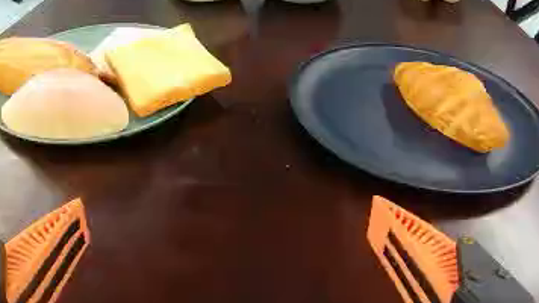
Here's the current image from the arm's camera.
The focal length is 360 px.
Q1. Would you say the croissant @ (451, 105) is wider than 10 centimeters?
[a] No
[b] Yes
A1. a

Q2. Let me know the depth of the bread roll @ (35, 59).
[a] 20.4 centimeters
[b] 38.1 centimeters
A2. b

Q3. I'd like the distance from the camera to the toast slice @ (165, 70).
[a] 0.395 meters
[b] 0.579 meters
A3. a

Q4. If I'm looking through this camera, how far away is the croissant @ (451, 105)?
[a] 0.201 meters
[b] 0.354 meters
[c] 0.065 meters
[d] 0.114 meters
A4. b

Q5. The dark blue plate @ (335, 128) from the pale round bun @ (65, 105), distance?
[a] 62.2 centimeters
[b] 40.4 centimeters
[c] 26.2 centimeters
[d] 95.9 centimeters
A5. c

